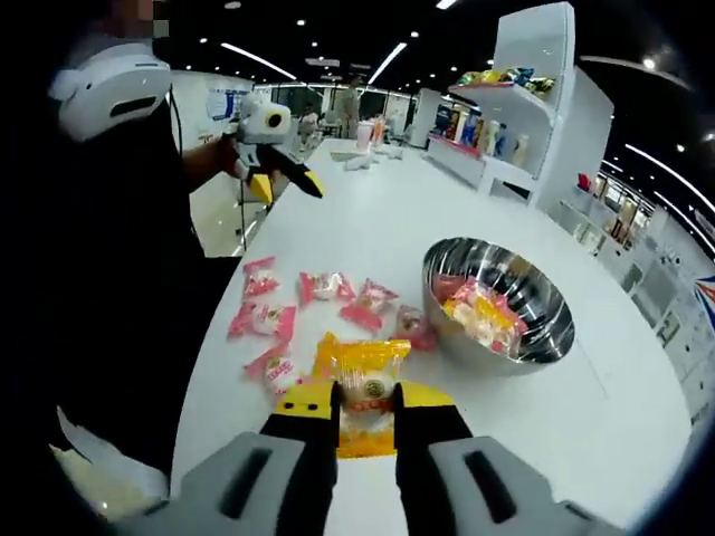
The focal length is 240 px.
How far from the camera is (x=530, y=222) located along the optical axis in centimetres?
74.4

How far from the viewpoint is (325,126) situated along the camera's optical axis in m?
5.673

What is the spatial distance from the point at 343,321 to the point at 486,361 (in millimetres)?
168

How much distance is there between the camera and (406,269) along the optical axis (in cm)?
37.8

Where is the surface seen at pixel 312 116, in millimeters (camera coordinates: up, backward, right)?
(3645, -4686, -1324)

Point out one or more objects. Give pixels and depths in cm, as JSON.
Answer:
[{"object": "yellow-orange wrapped marshmallow", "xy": [360, 374], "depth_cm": 10.7}]

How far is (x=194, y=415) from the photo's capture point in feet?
0.473

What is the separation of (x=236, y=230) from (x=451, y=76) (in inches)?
228.78

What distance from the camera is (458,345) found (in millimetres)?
187

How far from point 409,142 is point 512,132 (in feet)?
21.902

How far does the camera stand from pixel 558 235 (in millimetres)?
724

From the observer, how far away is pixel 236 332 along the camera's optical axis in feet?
0.754

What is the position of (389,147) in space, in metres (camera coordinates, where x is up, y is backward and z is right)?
(0.834, -1.471, 0.149)

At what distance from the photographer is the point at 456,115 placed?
3.773 feet

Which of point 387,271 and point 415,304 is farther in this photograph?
point 387,271

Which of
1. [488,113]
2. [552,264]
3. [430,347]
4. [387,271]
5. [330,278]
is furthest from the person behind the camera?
[488,113]

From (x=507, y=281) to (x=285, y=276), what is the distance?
0.310 meters

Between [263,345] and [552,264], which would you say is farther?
[552,264]
